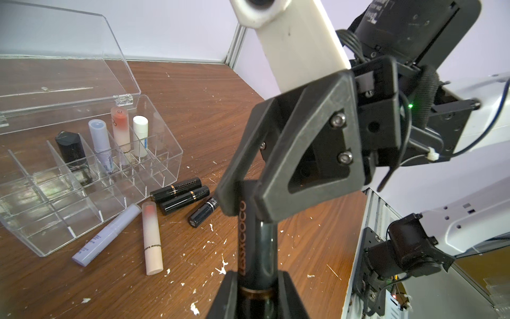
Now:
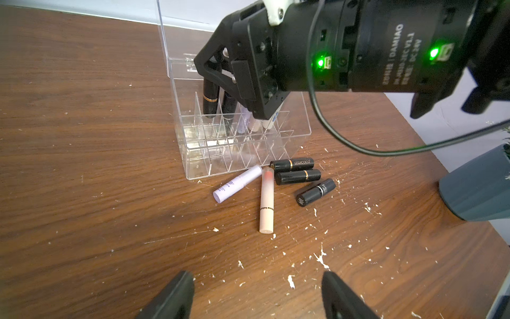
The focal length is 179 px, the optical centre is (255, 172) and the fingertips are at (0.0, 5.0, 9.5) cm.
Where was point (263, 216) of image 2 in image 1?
[148, 257]
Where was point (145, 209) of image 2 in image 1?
out of view
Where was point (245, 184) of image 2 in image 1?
[119, 230]
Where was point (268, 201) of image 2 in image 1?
[153, 238]
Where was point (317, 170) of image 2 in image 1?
[206, 185]
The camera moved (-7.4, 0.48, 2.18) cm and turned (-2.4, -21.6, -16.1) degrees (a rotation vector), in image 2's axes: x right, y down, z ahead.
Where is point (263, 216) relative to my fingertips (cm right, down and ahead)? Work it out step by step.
Match in image 1: (148, 257)
Lens distortion: small
Corrected for the turn = (148, 257) rotated by (2.4, 21.6, 16.1) degrees = (211, 217)
Parallax in x = 211 - 263 = -52 px
Pixels from centre = 211 - 255 = -44 px
Depth = (focal length * move right - pixels from centre * move ahead) / parallax = (179 * (-7.4) - (-44) * 2.18) / (-52) = (-1324.6 - (-95.92)) / (-52) = -1228.68 / (-52) = 23.6 cm
Right of the camera ≈ 1.1 cm
Down from the camera ≈ 5.3 cm
Offset = (right, down, depth) - fingertips = (1.1, 5.3, 23.6) - (0.0, 5.0, 9.5) = (1.1, 0.3, 14.1) cm
Between the fingers? no
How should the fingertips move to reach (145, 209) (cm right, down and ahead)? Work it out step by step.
Match in image 1: out of view, so can't triangulate
Depth by eye ≈ 21.7 cm
Right of the camera ≈ -13.2 cm
Down from the camera ≈ 4.0 cm
Offset = (right, down, depth) - fingertips = (-13.2, 4.0, 21.7) - (0.0, 5.0, 9.5) = (-13.2, -1.0, 12.2) cm
Between the fingers? no
